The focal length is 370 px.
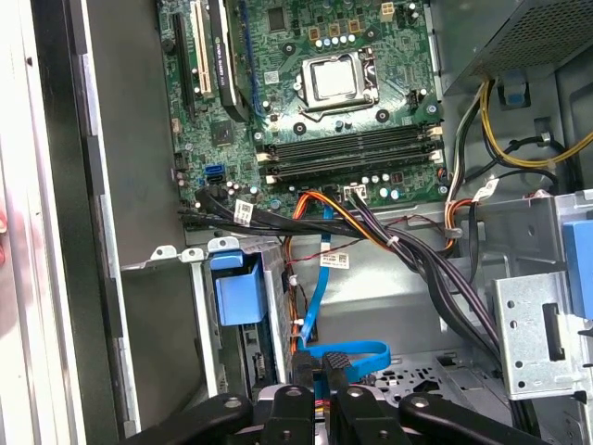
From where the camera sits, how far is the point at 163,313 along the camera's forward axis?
28.6 cm

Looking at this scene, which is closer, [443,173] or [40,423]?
[443,173]

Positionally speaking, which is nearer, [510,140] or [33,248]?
[510,140]

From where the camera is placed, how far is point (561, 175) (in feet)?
1.03

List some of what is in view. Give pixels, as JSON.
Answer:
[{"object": "blue cable", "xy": [372, 348]}]

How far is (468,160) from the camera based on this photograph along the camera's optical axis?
1.084ft

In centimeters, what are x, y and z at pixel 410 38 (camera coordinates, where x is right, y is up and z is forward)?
(10.4, 17.1, 32.9)

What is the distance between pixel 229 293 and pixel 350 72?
234mm

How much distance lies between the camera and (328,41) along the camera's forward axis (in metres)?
0.33

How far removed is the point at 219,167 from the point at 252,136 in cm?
4.2

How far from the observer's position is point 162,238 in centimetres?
29.2

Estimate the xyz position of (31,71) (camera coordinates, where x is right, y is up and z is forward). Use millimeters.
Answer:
(-278, 165, 384)

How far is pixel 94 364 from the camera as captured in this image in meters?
0.19

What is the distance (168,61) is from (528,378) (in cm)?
37.3

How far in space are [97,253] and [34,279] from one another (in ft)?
0.85

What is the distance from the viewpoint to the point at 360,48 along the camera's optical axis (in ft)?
1.08

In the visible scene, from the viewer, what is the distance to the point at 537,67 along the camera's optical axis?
0.971 feet

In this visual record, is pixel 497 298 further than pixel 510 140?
No
